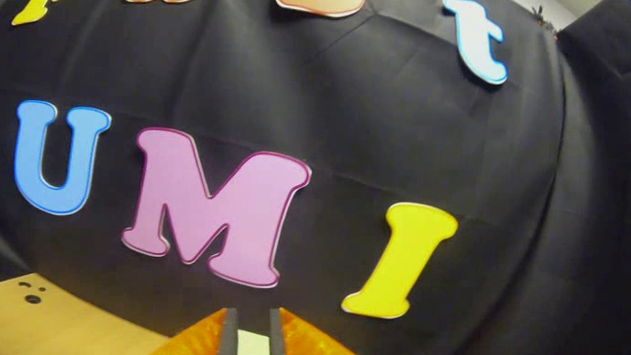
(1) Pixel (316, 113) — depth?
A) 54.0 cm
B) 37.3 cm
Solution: A
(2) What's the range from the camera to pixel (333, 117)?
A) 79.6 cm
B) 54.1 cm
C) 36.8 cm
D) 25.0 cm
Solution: B
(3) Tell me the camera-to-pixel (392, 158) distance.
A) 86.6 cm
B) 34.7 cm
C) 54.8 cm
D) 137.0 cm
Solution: C
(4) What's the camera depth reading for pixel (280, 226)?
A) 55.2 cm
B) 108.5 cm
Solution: A
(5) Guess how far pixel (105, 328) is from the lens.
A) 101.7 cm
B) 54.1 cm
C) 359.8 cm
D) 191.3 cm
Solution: B
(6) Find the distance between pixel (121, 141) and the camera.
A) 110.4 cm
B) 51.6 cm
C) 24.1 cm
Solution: B
